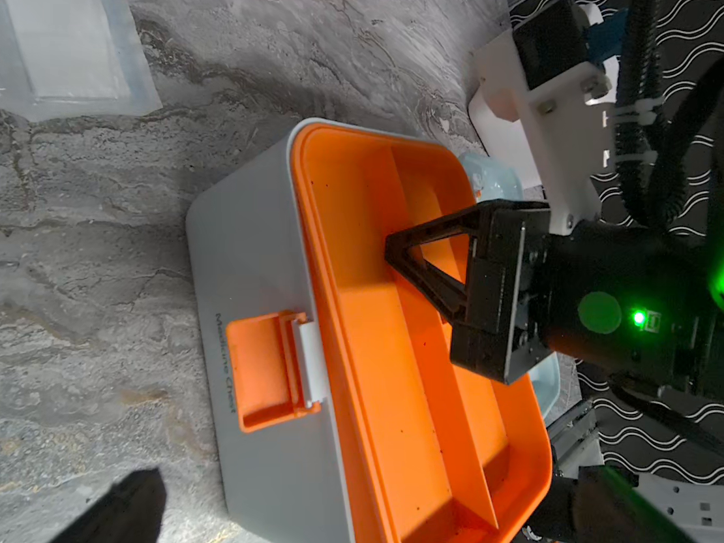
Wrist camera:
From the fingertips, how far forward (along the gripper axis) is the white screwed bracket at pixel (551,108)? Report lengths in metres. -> 0.143 metres
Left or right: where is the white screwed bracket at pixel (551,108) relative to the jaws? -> right
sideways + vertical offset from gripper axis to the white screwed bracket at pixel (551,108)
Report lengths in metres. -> 0.081 metres to the right, then 0.052 metres up
